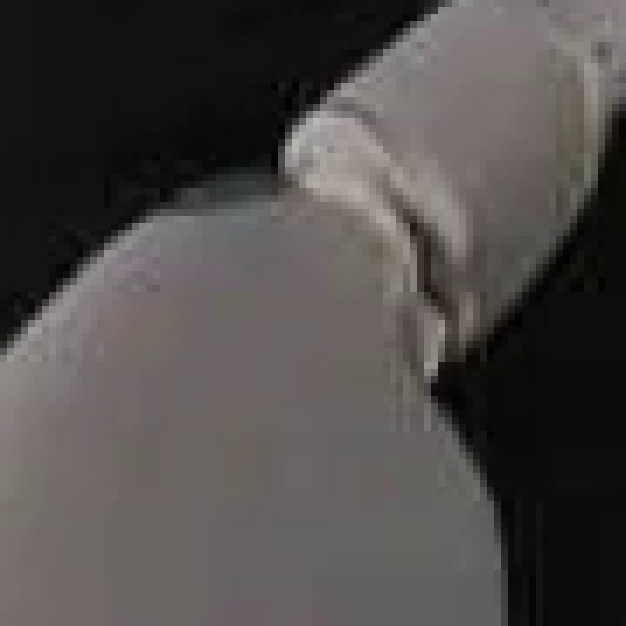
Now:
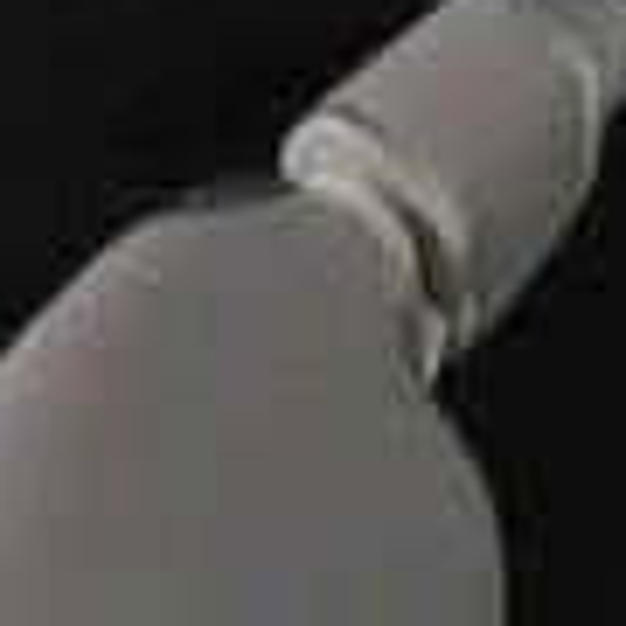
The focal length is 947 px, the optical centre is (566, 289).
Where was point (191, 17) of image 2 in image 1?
[212, 47]
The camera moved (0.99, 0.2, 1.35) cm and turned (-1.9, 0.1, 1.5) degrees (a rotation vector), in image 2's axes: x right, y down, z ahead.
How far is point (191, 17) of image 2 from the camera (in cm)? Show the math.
Match in image 1: (212, 47)
Lens distortion: too large to triangulate
Depth: about 100.8 cm
